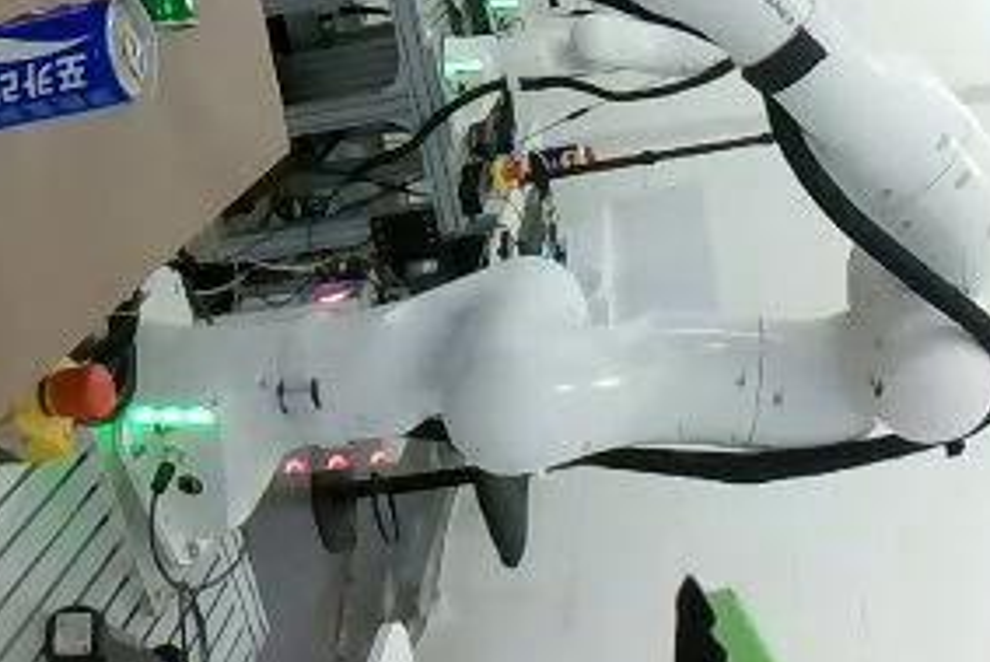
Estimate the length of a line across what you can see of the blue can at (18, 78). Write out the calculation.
True span: about 4.8 cm
Edges: (5, 22), (29, 121)
Span in the image = sqrt((29 - 5)^2 + (121 - 22)^2) = 102 px
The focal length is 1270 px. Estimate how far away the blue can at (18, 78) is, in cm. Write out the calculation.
Distance from the camera = focal length * true span / span in the image = 1270 * 4.8 / 102 = 59.8 cm
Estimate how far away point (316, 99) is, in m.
2.93
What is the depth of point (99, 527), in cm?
101.8
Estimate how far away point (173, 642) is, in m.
1.11
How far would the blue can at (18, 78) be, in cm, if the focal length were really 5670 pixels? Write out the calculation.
Distance from the camera = focal length * true span / span in the image = 5670 * 4.8 / 102 = 266.8 cm
